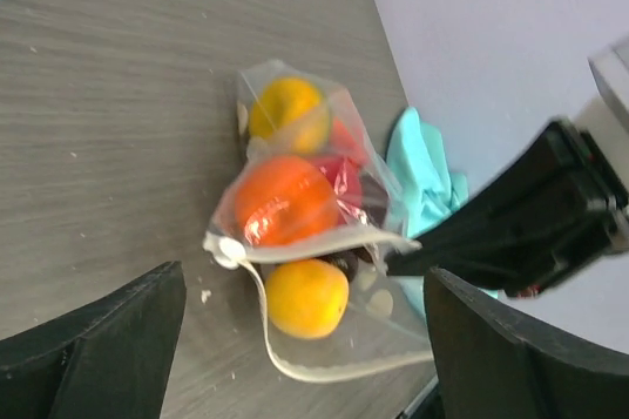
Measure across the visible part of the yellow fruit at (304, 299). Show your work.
Physical size ≈ 6.0 cm
Opposite edges: (268, 299), (347, 299)
Apparent size = 347 - 268 = 79 px
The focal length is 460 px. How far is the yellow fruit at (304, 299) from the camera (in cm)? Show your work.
Depth = focal length × physical size / apparent size = 460 × 6.0 / 79 = 34.9 cm
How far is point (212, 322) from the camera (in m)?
0.339
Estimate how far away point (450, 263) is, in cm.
27.7
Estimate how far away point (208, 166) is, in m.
0.378
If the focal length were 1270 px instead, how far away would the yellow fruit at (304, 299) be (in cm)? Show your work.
Depth = focal length × physical size / apparent size = 1270 × 6.0 / 79 = 96.5 cm
